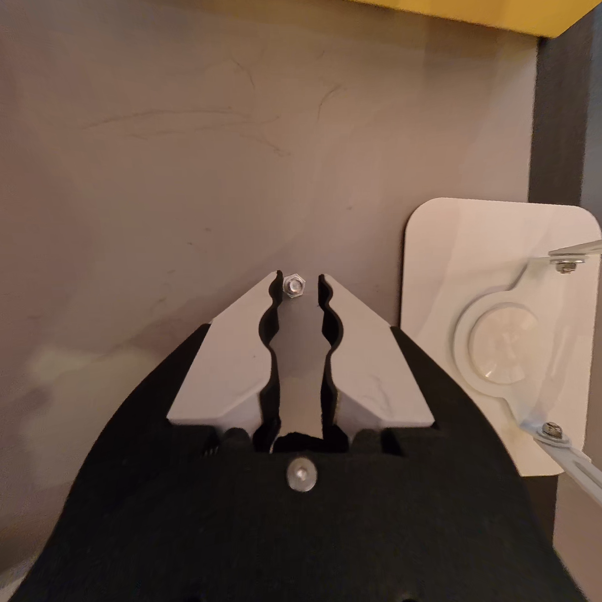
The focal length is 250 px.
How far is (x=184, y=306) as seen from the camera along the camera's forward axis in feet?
0.621

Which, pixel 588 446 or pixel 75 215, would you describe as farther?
pixel 588 446

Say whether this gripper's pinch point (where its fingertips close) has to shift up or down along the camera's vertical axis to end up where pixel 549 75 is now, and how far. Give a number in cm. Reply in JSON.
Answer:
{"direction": "up", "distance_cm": 16.6}

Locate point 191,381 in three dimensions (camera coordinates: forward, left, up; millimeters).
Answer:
(73, 32, -23)

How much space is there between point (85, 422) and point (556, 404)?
377 mm

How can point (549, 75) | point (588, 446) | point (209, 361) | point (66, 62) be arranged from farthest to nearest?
point (588, 446), point (549, 75), point (66, 62), point (209, 361)

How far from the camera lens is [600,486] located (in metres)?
0.150

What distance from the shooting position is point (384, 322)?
9.6 cm

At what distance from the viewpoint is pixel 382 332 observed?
0.091 meters

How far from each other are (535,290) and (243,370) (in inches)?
9.64

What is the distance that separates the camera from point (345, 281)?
199 millimetres

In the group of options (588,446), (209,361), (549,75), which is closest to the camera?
(209,361)

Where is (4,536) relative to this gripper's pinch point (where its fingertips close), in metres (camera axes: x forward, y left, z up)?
(0.033, 0.218, -0.187)

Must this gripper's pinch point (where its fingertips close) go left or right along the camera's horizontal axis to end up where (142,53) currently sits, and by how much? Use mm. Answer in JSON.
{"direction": "left", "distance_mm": 112}

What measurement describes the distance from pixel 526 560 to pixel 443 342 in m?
0.180

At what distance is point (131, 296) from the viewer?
0.609ft

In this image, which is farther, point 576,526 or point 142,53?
point 576,526

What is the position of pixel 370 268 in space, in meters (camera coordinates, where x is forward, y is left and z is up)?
(0.200, -0.055, 0.026)

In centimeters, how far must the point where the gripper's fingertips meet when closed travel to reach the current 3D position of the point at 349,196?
8.7

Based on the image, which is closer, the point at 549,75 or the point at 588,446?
the point at 549,75

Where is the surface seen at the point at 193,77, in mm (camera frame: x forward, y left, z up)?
(181, 77, 160)

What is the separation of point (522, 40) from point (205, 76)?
0.816ft

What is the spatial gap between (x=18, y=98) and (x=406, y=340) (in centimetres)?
28.7

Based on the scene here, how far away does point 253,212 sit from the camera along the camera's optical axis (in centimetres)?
19.0

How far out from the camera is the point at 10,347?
0.180m

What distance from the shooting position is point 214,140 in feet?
0.606

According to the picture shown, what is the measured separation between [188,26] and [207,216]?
0.436 feet
